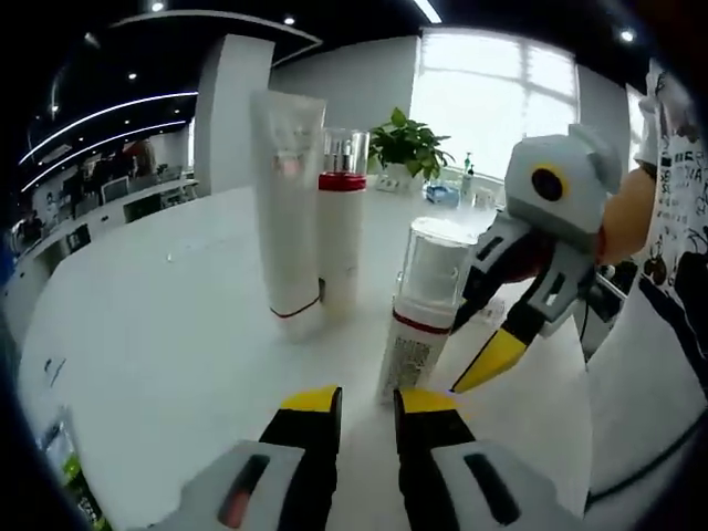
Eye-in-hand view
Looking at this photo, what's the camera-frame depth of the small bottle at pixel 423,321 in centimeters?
9.4 centimetres.
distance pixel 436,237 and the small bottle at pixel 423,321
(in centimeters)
3.6 centimetres.
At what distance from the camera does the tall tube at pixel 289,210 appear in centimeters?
13.3 centimetres.
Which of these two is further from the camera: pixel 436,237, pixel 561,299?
Pixel 561,299.
